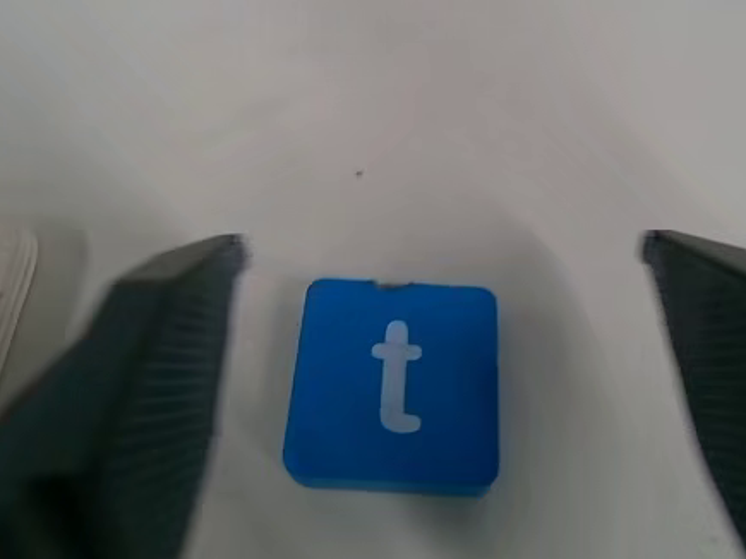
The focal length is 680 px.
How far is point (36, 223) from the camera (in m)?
0.13
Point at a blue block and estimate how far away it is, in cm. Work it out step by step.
Location: (393, 412)
Endpoints: (294, 381), (498, 392)
Size in the image = sqrt((498 - 294)**2 + (392 - 381)**2) = 204 px
True size ~ 3.1 cm
Depth = focal length * true size / size in the image = 680 * 3.1 / 204 = 10.3 cm
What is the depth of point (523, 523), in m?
0.10
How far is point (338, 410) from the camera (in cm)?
10.2
